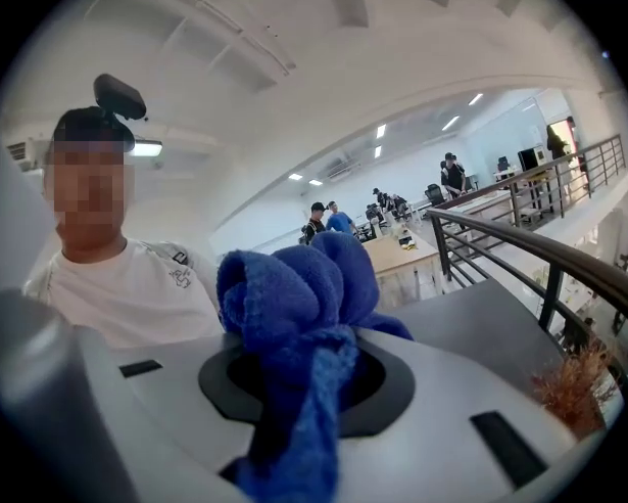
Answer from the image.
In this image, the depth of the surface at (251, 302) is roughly 6.5 cm.
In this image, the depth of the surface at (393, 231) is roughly 198.0 cm.
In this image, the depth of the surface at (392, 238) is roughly 200.6 cm.
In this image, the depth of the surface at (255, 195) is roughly 219.6 cm.
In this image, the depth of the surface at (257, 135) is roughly 179.2 cm.
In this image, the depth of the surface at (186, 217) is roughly 238.7 cm.
